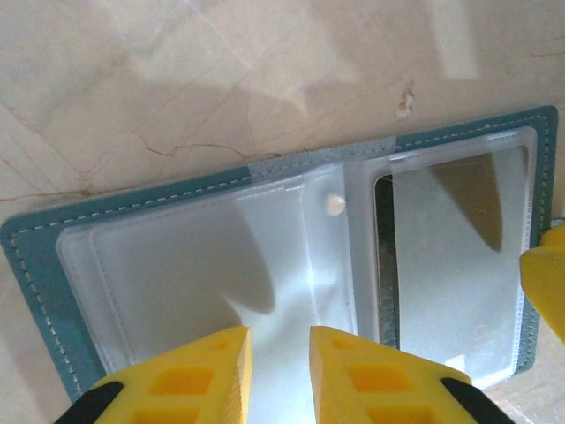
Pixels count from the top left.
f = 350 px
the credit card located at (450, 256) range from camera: 11.3 cm
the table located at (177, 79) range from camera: 8.3 cm
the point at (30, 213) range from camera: 8.4 cm
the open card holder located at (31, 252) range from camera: 8.6 cm
